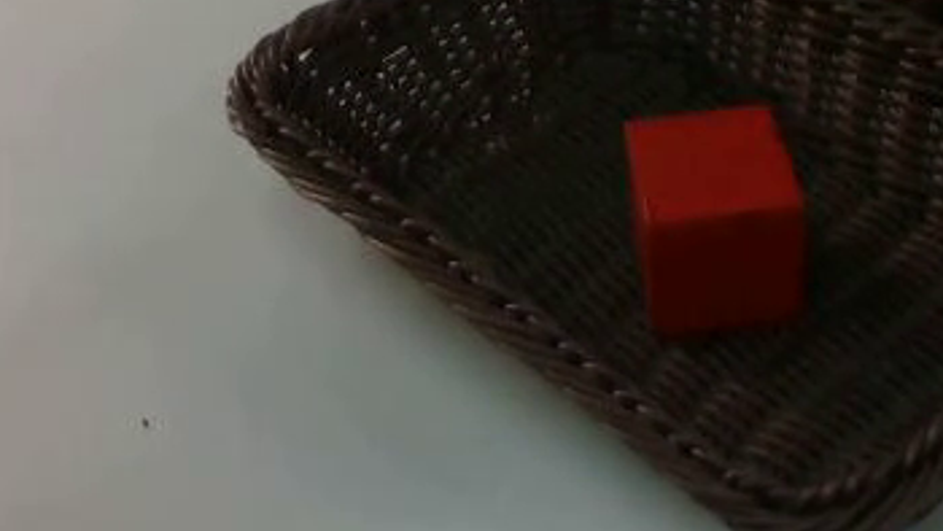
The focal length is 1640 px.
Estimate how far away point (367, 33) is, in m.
0.58
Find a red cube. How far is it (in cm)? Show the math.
Position in the image: (720, 225)
Opposite edges: (706, 114), (734, 328)
Size in the image = √((734 - 706)² + (328 - 114)²) = 216 px
Actual size ≈ 6.8 cm
Depth = focal length · actual size / size in the image = 1640 · 6.8 / 216 = 51.6 cm
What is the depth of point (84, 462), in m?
0.52
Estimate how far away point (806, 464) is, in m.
0.49
